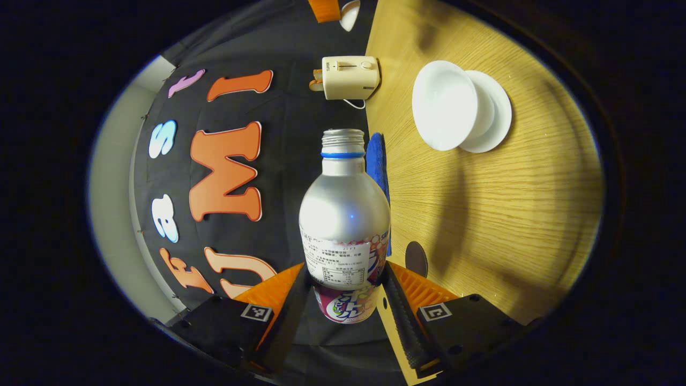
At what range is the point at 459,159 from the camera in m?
0.152

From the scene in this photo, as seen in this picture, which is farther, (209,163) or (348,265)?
(209,163)

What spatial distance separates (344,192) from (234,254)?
572 millimetres

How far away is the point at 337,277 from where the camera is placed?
3.94 inches

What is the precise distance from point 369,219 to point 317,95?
599 millimetres

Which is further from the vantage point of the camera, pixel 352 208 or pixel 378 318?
pixel 378 318

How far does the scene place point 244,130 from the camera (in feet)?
1.523

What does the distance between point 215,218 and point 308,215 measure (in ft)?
1.826

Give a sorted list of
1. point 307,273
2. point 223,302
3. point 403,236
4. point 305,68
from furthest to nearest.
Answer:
1. point 305,68
2. point 403,236
3. point 307,273
4. point 223,302

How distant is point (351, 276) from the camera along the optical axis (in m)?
0.099

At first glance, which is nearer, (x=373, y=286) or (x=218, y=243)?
(x=373, y=286)

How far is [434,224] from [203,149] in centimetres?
70.6

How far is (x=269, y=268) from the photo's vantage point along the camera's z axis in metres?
0.485

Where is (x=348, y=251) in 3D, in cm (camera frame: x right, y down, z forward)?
(0.3, 3.6, 9.3)

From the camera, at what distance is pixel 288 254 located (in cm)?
49.6

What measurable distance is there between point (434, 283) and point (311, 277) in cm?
9.7

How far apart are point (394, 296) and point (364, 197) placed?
7.9 cm

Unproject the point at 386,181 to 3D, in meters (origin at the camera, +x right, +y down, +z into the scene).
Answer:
(0.097, -0.039, 0.383)

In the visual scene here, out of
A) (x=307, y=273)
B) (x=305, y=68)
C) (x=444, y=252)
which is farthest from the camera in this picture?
(x=305, y=68)

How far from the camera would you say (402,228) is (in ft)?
1.038

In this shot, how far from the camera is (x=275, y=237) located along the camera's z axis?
1.610ft

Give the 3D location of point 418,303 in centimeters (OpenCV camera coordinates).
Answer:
(4.5, 7.3, 7.7)

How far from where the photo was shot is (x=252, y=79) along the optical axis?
43.0 cm
